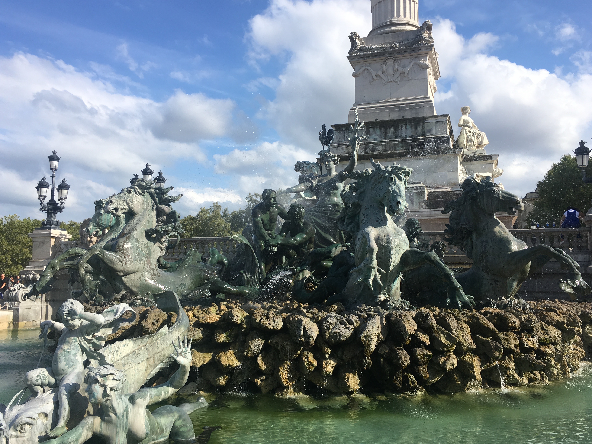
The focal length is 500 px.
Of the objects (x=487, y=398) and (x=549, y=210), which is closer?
(x=487, y=398)

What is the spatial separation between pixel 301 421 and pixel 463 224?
4101 millimetres

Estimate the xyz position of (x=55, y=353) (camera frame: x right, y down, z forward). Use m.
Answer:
(-1.83, 1.00, 3.79)

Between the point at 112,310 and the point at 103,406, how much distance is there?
896 mm

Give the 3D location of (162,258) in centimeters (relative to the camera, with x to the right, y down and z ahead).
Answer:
(-242, 66, 904)

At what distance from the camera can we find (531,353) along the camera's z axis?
555cm

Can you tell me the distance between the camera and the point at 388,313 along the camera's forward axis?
5.32 metres

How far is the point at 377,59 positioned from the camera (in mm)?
17295

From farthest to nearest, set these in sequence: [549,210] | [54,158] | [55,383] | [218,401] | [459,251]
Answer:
[549,210] > [54,158] > [459,251] > [218,401] > [55,383]

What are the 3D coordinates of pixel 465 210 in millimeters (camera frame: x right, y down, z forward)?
(2476, -165, 7242)

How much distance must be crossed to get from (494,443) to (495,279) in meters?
3.32

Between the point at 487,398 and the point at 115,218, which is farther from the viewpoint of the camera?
the point at 115,218

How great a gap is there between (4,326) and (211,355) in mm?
9373

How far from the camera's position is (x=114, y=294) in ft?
23.8

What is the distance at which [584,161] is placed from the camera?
40.4 ft

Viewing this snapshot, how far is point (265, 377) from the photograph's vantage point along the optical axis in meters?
5.14

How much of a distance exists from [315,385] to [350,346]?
1.87 ft

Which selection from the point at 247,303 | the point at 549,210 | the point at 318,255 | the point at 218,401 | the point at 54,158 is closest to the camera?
the point at 218,401

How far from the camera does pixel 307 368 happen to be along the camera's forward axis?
4.97m

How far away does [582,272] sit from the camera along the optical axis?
35.2 ft

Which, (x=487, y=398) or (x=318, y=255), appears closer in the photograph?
(x=487, y=398)

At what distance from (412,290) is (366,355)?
2.50 m

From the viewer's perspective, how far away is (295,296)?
24.6 feet
